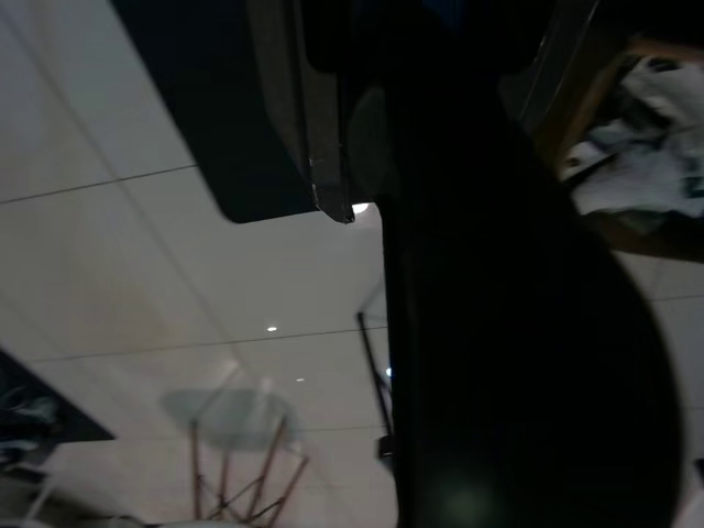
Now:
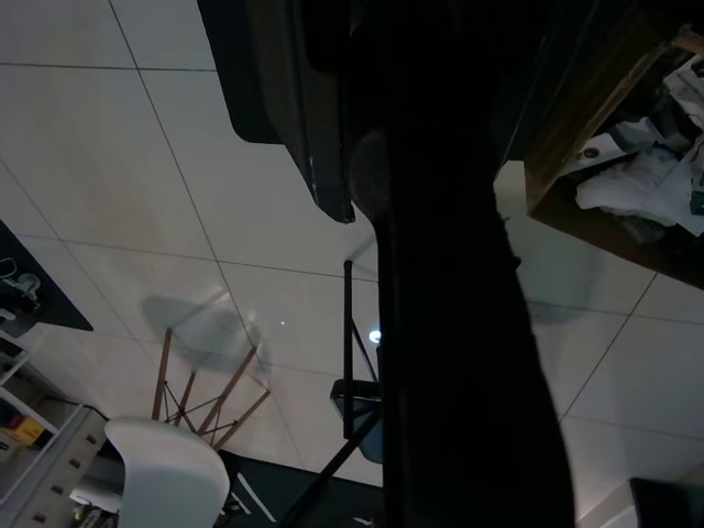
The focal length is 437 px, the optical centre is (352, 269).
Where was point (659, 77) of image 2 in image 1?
[617, 81]
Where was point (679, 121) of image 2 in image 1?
[649, 115]
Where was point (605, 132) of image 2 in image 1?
[583, 140]
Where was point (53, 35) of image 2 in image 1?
[31, 168]
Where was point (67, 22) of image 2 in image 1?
[42, 154]
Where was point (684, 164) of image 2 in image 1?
[666, 153]
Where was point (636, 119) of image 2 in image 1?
[607, 122]
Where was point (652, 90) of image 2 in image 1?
[614, 93]
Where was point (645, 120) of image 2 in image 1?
[617, 121]
